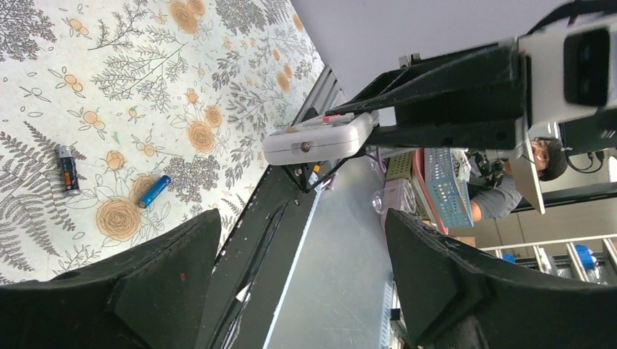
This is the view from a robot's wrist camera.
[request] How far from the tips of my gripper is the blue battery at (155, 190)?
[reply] 0.230 meters
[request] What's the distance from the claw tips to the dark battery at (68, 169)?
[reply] 0.228 meters
